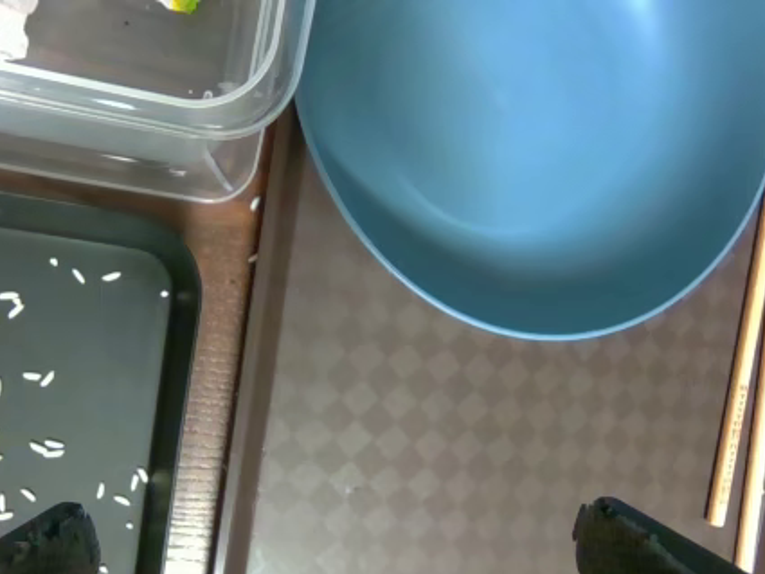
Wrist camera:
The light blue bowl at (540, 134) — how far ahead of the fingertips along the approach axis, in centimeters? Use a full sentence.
Ignoring sideways offset, the light blue bowl is ahead of the fingertips along the gripper's axis by 20.2 cm.
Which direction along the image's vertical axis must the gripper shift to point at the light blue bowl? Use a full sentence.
In the camera picture, the jaws need to travel toward the light blue bowl by going up.
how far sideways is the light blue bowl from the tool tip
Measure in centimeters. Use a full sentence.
Laterally, the light blue bowl lies away from the gripper tips by 9.4 cm to the right.
